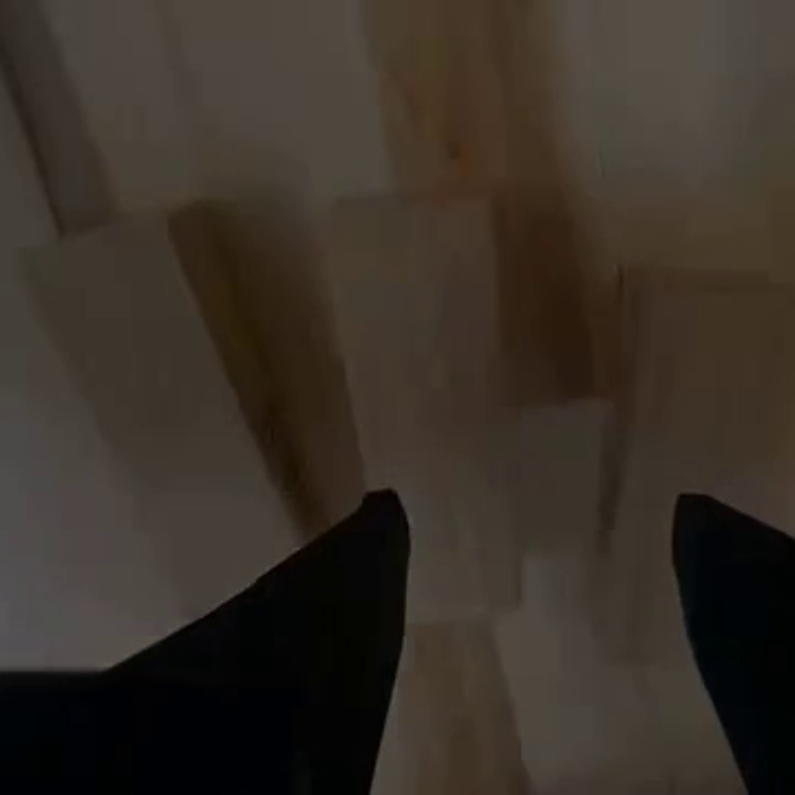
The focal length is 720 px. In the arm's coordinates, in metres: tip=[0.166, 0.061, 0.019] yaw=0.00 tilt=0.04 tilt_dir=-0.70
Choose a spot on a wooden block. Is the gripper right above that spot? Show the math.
Wooden block: at (409, 263)
Spot straight below the gripper: (540, 449)
Gap right in the image ~ -0.022 m
Gap up in the image ~ 0.037 m
Image right, in the arm's axes = (cos(yaw), sin(yaw)) = (cos(0.00), sin(0.00)) = (1.000, 0.000)
Image up, in the arm's axes = (-sin(yaw), cos(yaw)) = (0.000, 1.000)
Move = gap right * image right + gap up * image up = -0.022 * (1.000, 0.000) + 0.037 * (0.000, 1.000) = (-0.022, 0.037) m
New position = tip + move = (0.166, 0.061) + (-0.022, 0.037) = (0.144, 0.098) m
Length of the move = sqrt((-0.022)**2 + 0.037**2) = 0.043 m
Lined up (within 0.02 m)? 0.043 >= 0.02, so no
